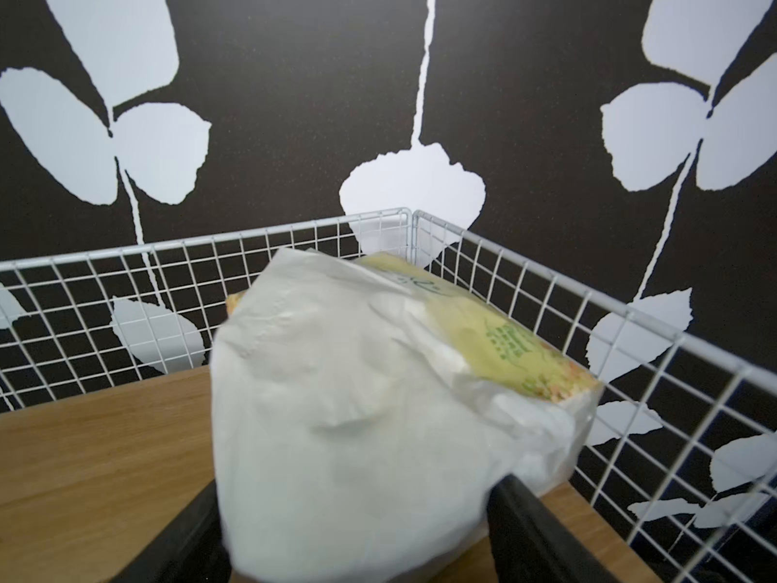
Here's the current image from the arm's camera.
finger-to-pale yellow tissue pack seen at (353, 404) gap (mm) ... 28
